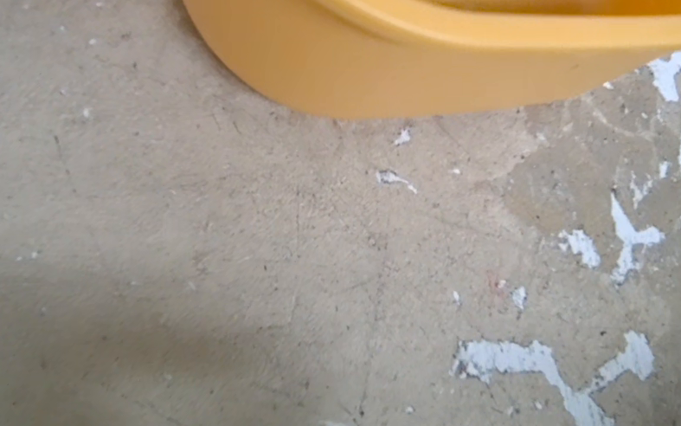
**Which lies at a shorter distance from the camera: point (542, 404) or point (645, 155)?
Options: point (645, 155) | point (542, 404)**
point (542, 404)

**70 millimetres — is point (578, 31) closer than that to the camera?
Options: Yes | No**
No

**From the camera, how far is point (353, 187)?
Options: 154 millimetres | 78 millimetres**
154 millimetres

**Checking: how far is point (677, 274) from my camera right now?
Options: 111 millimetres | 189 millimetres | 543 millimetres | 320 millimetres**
189 millimetres

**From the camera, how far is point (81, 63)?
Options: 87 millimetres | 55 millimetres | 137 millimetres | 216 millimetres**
137 millimetres

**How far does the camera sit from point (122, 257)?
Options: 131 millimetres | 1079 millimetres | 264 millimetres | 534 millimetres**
131 millimetres

